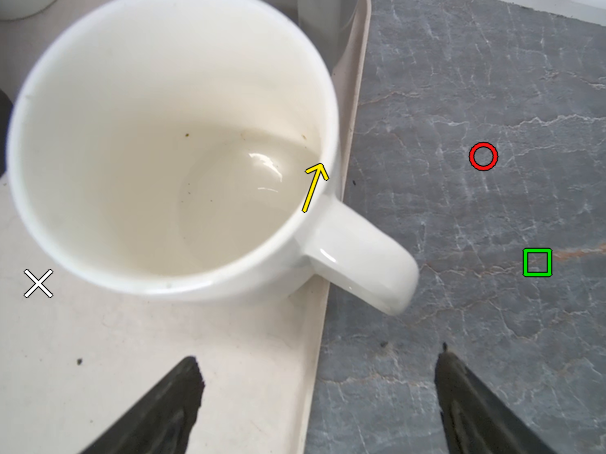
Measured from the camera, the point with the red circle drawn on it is 0.172 metres away.
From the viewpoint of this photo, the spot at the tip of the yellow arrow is 0.069 metres away.
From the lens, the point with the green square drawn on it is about 0.162 metres away.
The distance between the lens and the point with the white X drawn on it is 0.147 metres.
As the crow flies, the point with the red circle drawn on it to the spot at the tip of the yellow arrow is 0.155 metres.
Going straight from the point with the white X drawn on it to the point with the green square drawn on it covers 0.275 metres.
